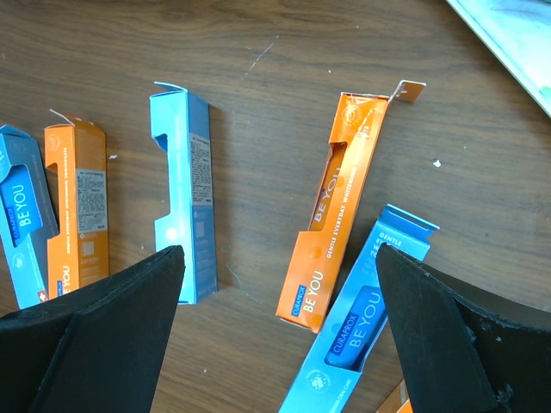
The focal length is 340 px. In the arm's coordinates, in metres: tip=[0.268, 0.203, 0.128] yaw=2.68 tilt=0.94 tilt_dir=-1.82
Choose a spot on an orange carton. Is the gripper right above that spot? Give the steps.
Orange carton: pixel (320, 247)
Spot straight below the gripper: (313, 242)
Gap right in the image ≈ 0.005 m
Gap up in the image ≈ -0.004 m
Image right, in the arm's axes = (cos(yaw), sin(yaw)) = (cos(2.68), sin(2.68)) = (-0.895, 0.445)
Image up, in the arm's axes = (-sin(yaw), cos(yaw)) = (-0.445, -0.895)
Move = gap right × image right + gap up × image up = 0.005 × (-0.895, 0.445) + (-0.004) × (-0.445, -0.895) = (-0.003, 0.006) m
Target = tip + move = (0.268, 0.203) + (-0.003, 0.006) = (0.265, 0.209) m
Distance to move = √((-0.003)² + 0.006²) = 0.007 m
Lined up (within 0.02 m)? 0.007 < 0.02, so yes
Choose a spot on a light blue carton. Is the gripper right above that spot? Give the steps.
Light blue carton: pixel (181, 129)
Spot straight below the gripper: (313, 242)
Gap right in the image ≈ -0.097 m
Gap up in the image ≈ 0.081 m
Image right, in the arm's axes = (cos(yaw), sin(yaw)) = (cos(2.68), sin(2.68)) = (-0.895, 0.445)
Image up, in the arm's axes = (-sin(yaw), cos(yaw)) = (-0.445, -0.895)
Move = gap right × image right + gap up × image up = -0.097 × (-0.895, 0.445) + 0.081 × (-0.445, -0.895) = (0.051, -0.116) m
Target = tip + move = (0.268, 0.203) + (0.051, -0.116) = (0.319, 0.087) m
Distance to move = √(0.051² + (-0.116)²) = 0.127 m
Lined up (within 0.02 m)? 0.127 ≥ 0.02, so no
